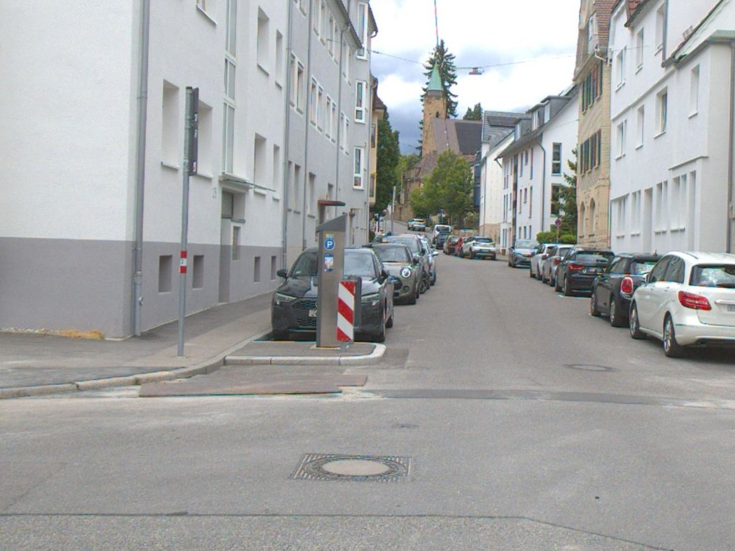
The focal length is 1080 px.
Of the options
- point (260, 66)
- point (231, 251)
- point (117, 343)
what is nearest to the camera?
point (117, 343)

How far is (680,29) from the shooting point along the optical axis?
34.0 meters

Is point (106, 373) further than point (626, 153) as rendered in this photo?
No

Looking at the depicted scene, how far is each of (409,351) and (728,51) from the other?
17.5 metres

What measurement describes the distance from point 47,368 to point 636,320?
35.2ft

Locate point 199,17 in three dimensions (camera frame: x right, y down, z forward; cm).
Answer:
(-294, -431, 1916)

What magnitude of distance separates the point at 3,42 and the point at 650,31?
27.0m

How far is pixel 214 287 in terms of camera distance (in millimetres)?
21147

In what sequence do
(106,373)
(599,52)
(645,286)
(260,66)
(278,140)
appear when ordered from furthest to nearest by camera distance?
1. (599,52)
2. (278,140)
3. (260,66)
4. (645,286)
5. (106,373)

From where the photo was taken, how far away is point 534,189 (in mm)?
79196

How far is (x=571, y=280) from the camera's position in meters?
30.9

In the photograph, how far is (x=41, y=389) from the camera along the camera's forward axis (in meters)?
11.0

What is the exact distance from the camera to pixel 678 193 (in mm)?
32914

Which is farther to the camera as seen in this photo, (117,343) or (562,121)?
(562,121)

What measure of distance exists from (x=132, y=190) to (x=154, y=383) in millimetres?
4833

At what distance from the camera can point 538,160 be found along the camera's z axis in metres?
77.3

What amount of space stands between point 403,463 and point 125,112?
961 centimetres

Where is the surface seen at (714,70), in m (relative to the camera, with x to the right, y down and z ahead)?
(9.43, -5.32, 28.81)

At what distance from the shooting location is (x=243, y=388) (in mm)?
11187

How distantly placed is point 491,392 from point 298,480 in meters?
4.40

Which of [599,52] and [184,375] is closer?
[184,375]

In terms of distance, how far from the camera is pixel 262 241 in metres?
26.0

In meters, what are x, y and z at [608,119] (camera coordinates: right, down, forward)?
(11.45, -7.10, 50.87)
